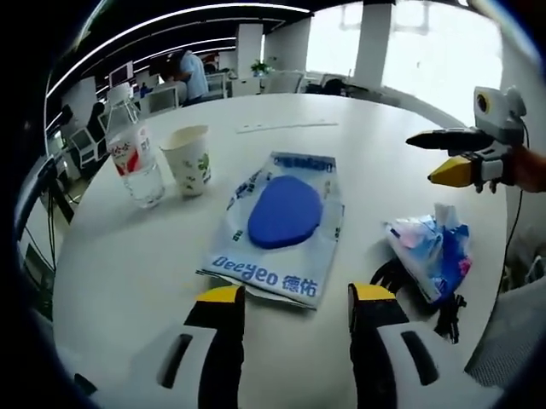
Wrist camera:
The camera is separated from the spot at pixel (337, 339) by 11.5 centimeters.
From the lens, the spot at pixel (347, 181) is about 26.8 centimeters away.
From the spot at pixel (213, 78) to the spot at pixel (309, 141) it is 281.2 centimeters.
The spot at pixel (345, 278) lies at roughly 15.6 centimeters from the camera.
